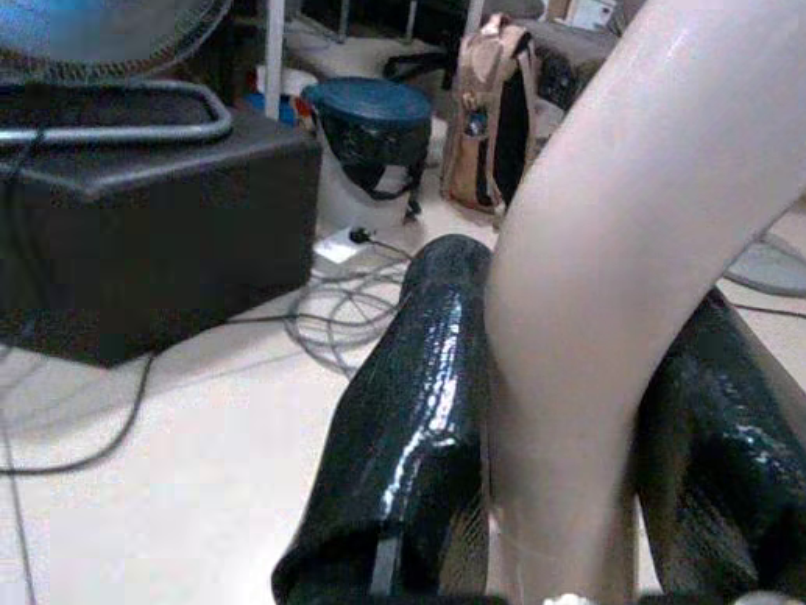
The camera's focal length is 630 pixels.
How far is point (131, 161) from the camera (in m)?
0.827
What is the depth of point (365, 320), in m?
1.086
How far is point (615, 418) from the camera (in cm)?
6.9
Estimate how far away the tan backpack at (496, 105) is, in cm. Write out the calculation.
Actual size ≈ 42.5 cm
Edge pixels: (481, 209), (510, 21)
Size in pixels = √((510 - 481)² + (209 - 21)²) = 190 px
Depth = focal length × actual size / size in pixels = 630 × 42.5 / 190 = 140.9 cm
